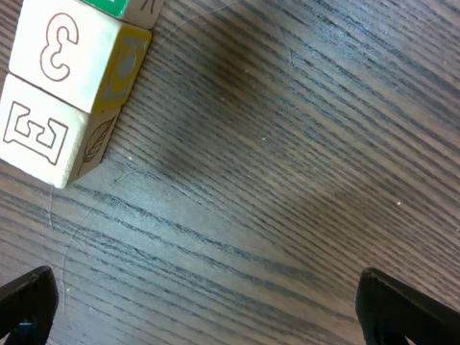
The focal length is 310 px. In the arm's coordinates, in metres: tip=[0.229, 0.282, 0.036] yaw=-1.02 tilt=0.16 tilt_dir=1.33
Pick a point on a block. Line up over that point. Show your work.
Block: pixel (50, 138)
Spot straight below the gripper: (216, 218)
Offset right in the picture ≈ -0.054 m
Offset up in the picture ≈ 0.040 m
Picture right, in the arm's axes = (cos(yaw), sin(yaw)) = (cos(-1.02), sin(-1.02)) = (0.523, -0.852)
Picture up, in the arm's axes = (-sin(yaw), cos(yaw)) = (0.852, 0.523)
Move = offset right × picture right + offset up × picture up = -0.054 × (0.523, -0.852) + 0.040 × (0.852, 0.523) = (0.006, 0.067) m
Target = tip + move = (0.229, 0.282) + (0.006, 0.067) = (0.235, 0.349) m
Distance to move = √(0.006² + 0.067²) = 0.067 m
Lined up before moving (within 0.02 m)? 0.067 ≥ 0.02, so no
